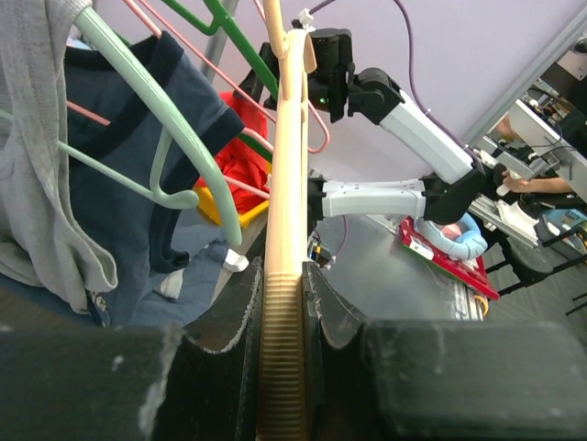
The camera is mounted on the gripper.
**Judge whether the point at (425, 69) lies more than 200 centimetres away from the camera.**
no

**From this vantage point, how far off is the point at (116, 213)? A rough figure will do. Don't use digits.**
thirty-one centimetres

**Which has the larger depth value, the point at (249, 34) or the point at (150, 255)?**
the point at (249, 34)

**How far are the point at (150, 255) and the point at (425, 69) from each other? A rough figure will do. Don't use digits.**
seventy-four centimetres

